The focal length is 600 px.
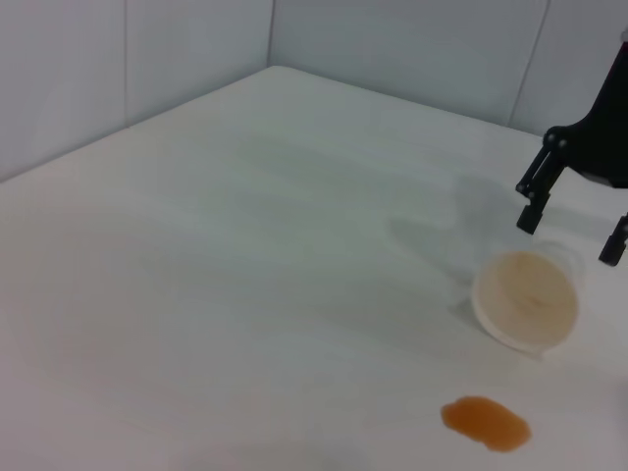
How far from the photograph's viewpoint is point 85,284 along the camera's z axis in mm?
409

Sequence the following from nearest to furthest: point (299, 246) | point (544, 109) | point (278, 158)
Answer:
point (299, 246) < point (278, 158) < point (544, 109)

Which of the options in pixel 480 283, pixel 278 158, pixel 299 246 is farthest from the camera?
pixel 278 158

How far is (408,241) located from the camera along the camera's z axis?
1.769ft

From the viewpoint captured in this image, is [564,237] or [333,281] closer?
[333,281]

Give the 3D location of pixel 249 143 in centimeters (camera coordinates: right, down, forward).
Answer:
(-6.5, -10.6, 66.9)

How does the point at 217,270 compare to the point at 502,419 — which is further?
the point at 217,270

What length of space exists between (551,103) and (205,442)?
74.1 centimetres

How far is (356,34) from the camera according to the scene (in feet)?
2.975

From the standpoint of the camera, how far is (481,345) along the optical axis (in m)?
0.428

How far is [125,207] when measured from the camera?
504 mm

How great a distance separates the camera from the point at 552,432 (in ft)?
1.201

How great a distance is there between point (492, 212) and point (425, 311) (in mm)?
218

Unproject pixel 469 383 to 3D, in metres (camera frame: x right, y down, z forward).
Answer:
(0.105, 0.095, 0.391)

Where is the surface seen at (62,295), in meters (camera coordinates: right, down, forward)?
(-0.161, 0.038, 0.395)

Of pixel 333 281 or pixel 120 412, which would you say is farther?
pixel 333 281

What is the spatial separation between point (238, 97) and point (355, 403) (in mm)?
539

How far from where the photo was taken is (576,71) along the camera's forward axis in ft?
2.734

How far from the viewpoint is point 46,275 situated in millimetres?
410

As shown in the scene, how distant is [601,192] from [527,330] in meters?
0.372

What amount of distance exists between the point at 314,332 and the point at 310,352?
0.070ft

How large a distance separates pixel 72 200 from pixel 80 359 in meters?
0.191

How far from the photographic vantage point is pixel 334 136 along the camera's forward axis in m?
0.733
